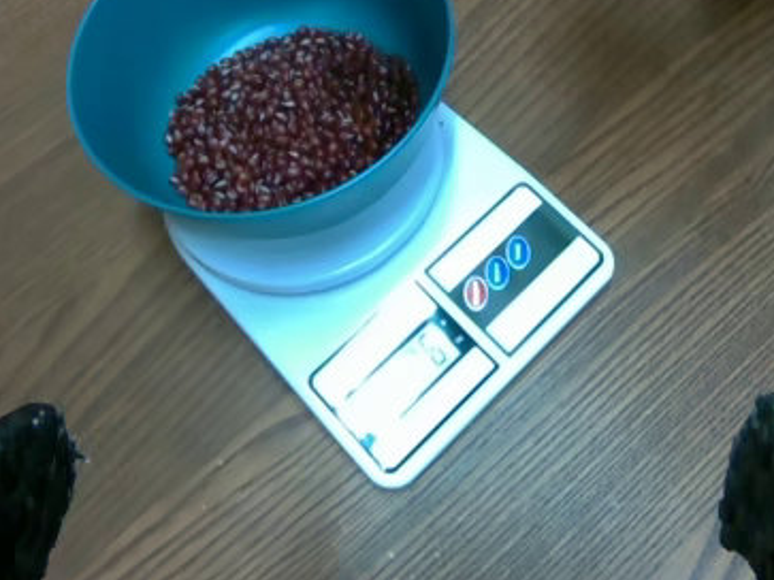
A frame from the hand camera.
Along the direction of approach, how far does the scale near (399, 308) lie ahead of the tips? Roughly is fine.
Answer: 8 in.
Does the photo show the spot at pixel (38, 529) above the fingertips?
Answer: No.
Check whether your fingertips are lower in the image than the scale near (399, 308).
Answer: Yes.
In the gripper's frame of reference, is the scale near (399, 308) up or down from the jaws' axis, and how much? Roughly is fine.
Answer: Down 4 in.
